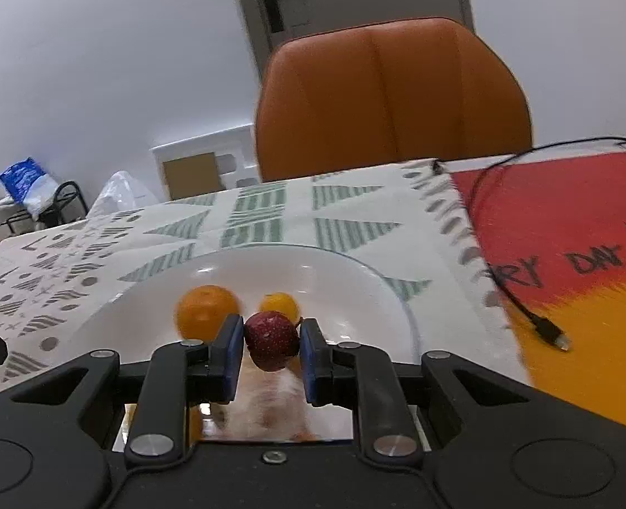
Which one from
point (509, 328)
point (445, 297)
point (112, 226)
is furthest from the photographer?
point (112, 226)

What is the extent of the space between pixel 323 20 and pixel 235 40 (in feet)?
1.16

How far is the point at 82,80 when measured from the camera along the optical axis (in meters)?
1.52

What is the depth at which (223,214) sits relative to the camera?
1.435 feet

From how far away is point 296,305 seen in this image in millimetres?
254

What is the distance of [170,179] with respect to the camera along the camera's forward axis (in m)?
1.70

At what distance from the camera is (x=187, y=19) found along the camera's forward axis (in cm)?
140.7

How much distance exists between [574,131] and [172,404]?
117.8 cm

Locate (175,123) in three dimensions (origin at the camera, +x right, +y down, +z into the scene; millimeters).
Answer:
(-580, -556, 1637)

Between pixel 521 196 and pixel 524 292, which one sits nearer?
pixel 524 292

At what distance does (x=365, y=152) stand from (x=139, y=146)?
134.8 cm

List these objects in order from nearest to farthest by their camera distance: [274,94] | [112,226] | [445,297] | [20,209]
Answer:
[445,297] < [112,226] < [274,94] < [20,209]

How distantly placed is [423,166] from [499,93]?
314 mm

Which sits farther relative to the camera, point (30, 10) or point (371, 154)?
point (30, 10)

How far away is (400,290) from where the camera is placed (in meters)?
0.27

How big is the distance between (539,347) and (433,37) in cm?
62.4

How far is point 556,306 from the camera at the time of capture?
23.5 centimetres

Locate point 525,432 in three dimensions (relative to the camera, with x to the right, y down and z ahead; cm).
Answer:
(3.6, 3.0, 5.8)

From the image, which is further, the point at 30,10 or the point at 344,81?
the point at 30,10

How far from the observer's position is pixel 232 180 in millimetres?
1726

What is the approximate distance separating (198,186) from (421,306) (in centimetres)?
159.6

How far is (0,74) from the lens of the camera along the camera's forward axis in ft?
4.83

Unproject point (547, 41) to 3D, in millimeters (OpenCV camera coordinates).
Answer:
(674, -571, 911)
